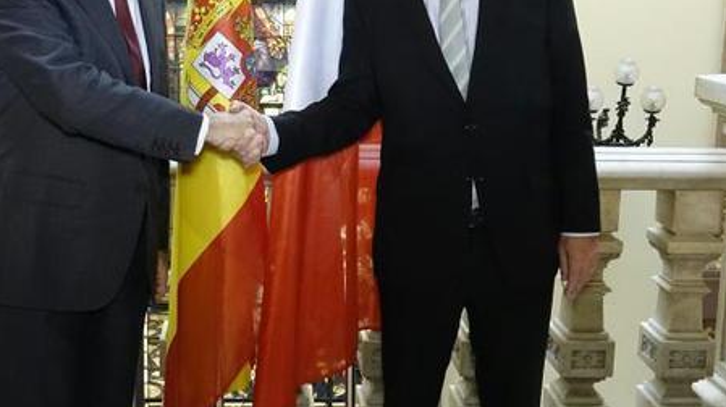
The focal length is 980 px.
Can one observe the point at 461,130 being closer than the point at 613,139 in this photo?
Yes

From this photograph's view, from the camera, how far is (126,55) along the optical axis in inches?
76.1

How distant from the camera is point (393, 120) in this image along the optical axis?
2.01m

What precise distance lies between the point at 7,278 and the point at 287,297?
667mm

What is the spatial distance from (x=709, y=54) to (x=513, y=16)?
204 inches

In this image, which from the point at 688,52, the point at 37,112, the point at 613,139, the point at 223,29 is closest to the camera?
the point at 37,112

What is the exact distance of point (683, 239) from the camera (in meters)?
2.46

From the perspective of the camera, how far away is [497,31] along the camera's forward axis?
77.4 inches

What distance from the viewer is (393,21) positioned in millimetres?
2004

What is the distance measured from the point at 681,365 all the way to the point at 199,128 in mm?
1411

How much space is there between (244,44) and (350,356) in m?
0.76

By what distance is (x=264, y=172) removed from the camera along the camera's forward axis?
2230mm

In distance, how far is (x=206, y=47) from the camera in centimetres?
220

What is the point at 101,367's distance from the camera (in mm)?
1983

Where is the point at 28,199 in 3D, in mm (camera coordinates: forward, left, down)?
(1821, 635, -7)

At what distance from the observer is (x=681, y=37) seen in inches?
262

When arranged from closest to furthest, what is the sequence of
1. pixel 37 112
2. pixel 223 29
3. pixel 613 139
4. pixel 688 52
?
pixel 37 112 < pixel 223 29 < pixel 613 139 < pixel 688 52

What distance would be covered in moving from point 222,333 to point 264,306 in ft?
0.38

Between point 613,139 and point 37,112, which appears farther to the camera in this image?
point 613,139

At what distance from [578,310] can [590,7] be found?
14.6ft

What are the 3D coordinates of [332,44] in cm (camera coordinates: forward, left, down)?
(232, 7, -38)

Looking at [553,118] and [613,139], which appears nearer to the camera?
[553,118]

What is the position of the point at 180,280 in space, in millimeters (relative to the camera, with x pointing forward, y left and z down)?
(2187, 410, 172)
